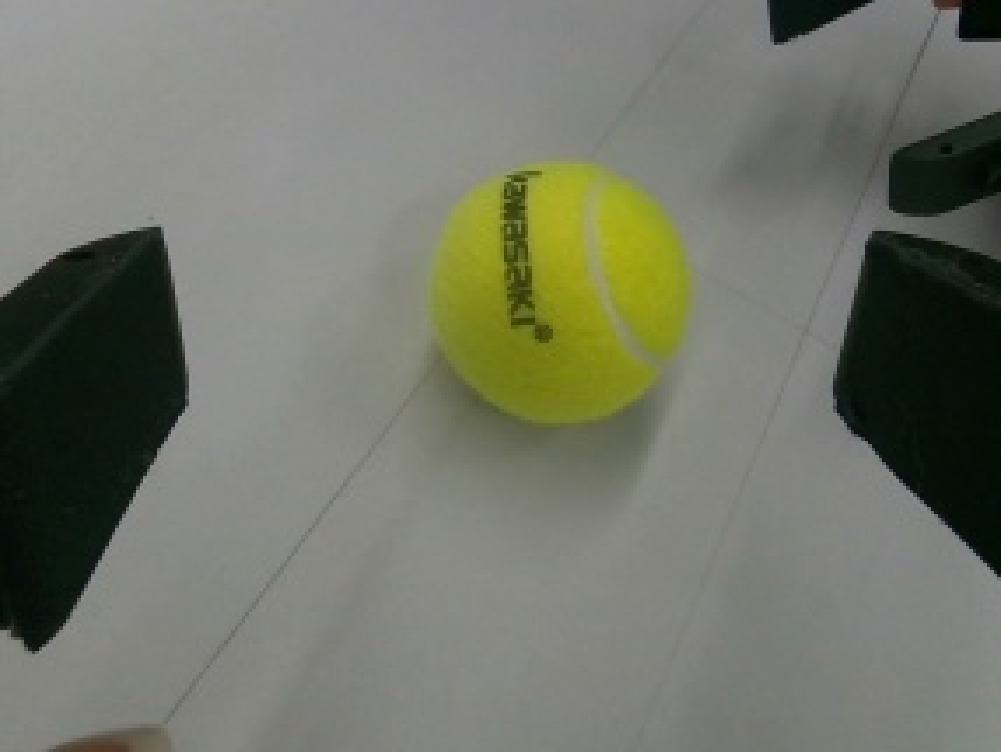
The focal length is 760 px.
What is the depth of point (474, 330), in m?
0.175
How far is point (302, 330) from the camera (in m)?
0.216
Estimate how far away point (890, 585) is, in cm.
20.4
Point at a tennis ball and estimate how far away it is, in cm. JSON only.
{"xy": [561, 281], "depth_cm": 16.6}
